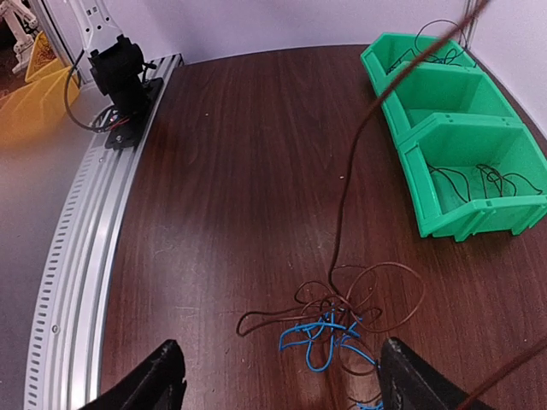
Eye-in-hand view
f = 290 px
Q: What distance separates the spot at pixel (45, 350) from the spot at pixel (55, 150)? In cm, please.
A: 39.6 cm
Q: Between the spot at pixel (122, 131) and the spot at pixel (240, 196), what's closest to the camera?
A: the spot at pixel (240, 196)
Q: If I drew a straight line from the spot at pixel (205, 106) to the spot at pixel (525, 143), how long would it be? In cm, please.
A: 48.5 cm
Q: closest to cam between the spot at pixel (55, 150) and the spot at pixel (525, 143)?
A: the spot at pixel (525, 143)
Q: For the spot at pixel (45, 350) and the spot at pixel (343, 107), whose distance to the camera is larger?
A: the spot at pixel (343, 107)
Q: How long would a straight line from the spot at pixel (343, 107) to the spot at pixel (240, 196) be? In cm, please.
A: 21.7 cm
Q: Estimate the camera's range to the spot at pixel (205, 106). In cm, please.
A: 46.5 cm
